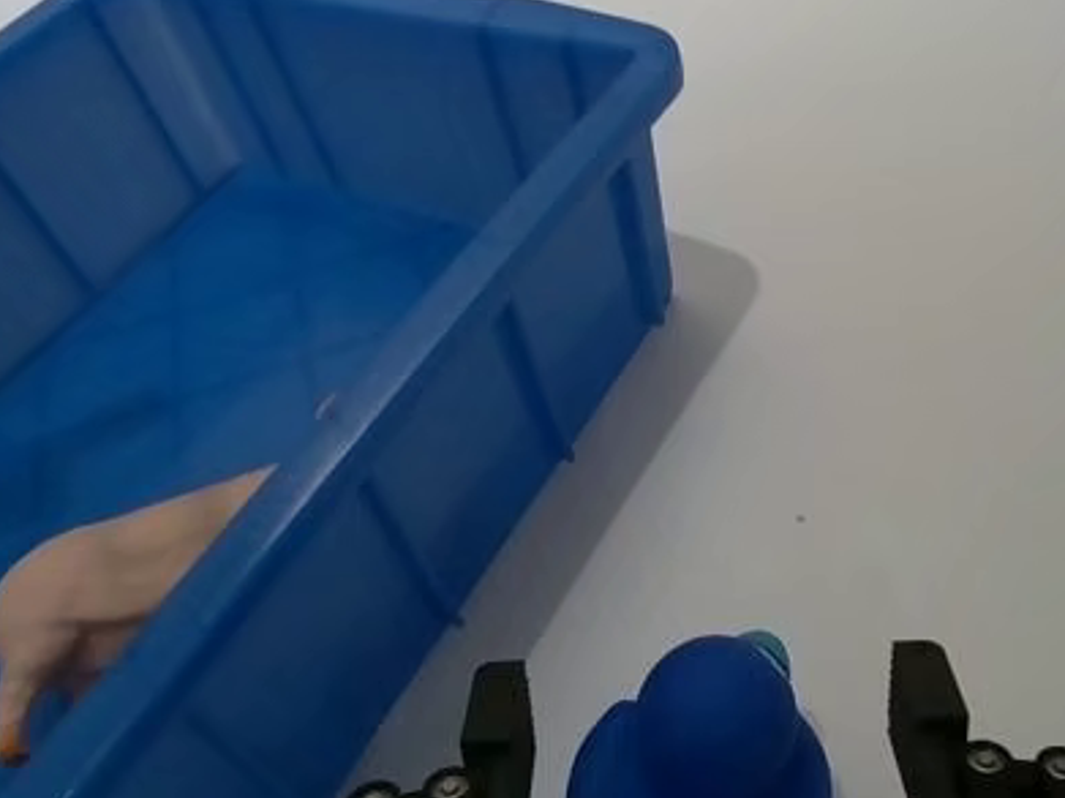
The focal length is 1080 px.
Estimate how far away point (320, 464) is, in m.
0.170
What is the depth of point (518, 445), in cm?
23.1
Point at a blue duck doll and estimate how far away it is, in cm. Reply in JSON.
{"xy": [698, 777], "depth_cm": 16.3}
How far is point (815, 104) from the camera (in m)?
0.332
